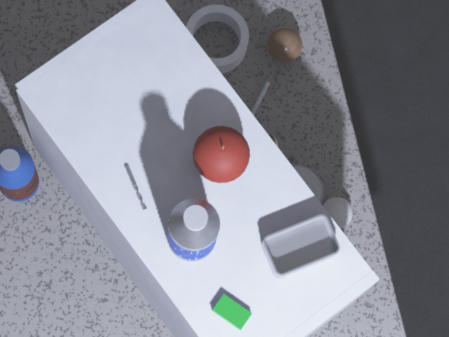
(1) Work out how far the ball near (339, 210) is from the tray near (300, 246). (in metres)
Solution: 0.34
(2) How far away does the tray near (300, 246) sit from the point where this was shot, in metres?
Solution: 1.95
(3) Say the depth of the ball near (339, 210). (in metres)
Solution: 2.28
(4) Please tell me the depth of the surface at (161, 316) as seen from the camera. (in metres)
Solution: 2.25
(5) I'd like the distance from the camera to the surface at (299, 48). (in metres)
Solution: 2.34
